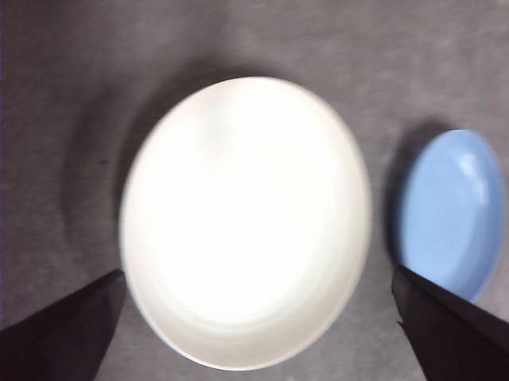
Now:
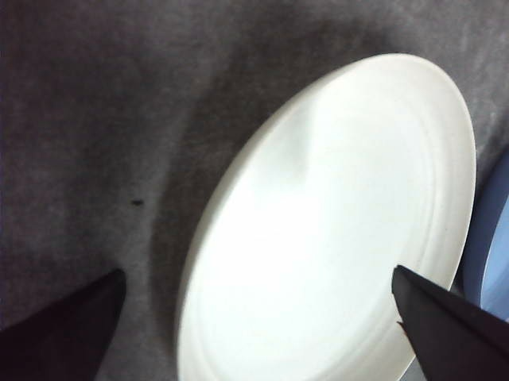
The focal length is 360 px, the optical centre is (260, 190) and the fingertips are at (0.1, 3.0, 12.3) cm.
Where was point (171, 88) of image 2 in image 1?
[119, 99]
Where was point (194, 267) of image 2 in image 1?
[128, 186]
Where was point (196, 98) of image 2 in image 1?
[138, 106]
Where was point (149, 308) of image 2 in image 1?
[113, 232]
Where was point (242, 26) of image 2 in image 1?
[165, 70]
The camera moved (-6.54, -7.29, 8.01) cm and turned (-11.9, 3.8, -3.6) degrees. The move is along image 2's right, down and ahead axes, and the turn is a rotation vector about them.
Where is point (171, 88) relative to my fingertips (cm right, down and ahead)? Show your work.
Same point in image 1: (119, 99)
Lens distortion: small
With the camera's turn undone = (119, 99) rotated by (11.9, -3.8, 3.6) degrees = (87, -1)
Parallax in y = -1 − 88 = -89 px
Pixels from centre = -1 − 190 = -191 px
Depth = (focal length × move down − pixels from centre × move ahead) ÷ parallax = (360 × (-7.29) − (-191) × 8.01) ÷ (-89) = (-2624.4 − (-1529.91)) ÷ (-89) = -1094.49 ÷ (-89) = 12.3 cm
Right of the camera = (x − centre x) × depth ÷ focal length = (171 − 260) × 12.3 ÷ 360 = -3.0 cm
Down from the camera = (y − centre y) × depth ÷ focal length = (88 − 190) × 12.3 ÷ 360 = -3.5 cm
Offset = (right, down, depth) − fingertips = (-3.0, -3.5, 12.3) − (0.1, 3.0, 12.3) = (-3.1, -6.5, 0.0) cm
Between the fingers? no
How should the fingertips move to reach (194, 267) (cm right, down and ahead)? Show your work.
Same point in image 1: (128, 186)
Lens distortion: small
With the camera's turn undone = (128, 186) rotated by (11.9, -3.8, 3.6) degrees = (99, 99)
Parallax in y = 99 − 267 = -168 px
Pixels from centre = 99 − 190 = -91 px
Depth = (focal length × move down − pixels from centre × move ahead) ÷ parallax = (360 × (-7.29) − (-91) × 8.01) ÷ (-168) = (-2624.4 − (-728.91)) ÷ (-168) = -1895.49 ÷ (-168) = 11.3 cm
Right of the camera = (x − centre x) × depth ÷ focal length = (194 − 260) × 11.3 ÷ 360 = -2.1 cm
Down from the camera = (y − centre y) × depth ÷ focal length = (267 − 190) × 11.3 ÷ 360 = 2.4 cm
Offset = (right, down, depth) − fingertips = (-2.1, 2.4, 11.3) − (0.1, 3.0, 12.3) = (-2.2, -0.6, -1.0) cm
Between the fingers? maybe
